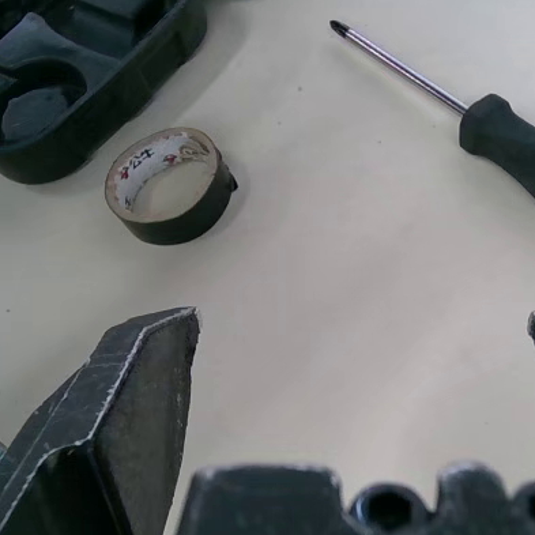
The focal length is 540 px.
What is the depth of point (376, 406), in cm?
19.1
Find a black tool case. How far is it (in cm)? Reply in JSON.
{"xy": [21, 75], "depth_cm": 26.5}
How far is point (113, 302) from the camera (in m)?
0.228
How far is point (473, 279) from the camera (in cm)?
20.8
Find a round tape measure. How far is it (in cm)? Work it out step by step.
Pixel: (169, 187)
Edge pixels: (121, 220), (220, 154)
Apparent span = √((220 - 121)² + (220 - 154)²) = 119 px
Real span ≈ 5.0 cm
Depth = focal length · real span / apparent span = 540 · 5.0 / 119 = 22.7 cm
